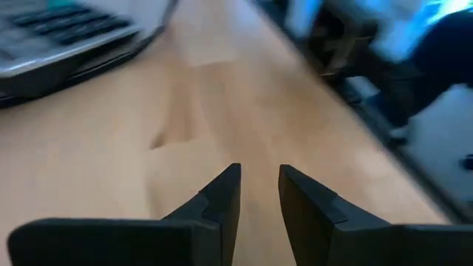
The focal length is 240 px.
fingertips—the calculator at (60,37) distance?
1) 4 centimeters 2) 18 centimeters 3) 8 centimeters
Answer:
2)
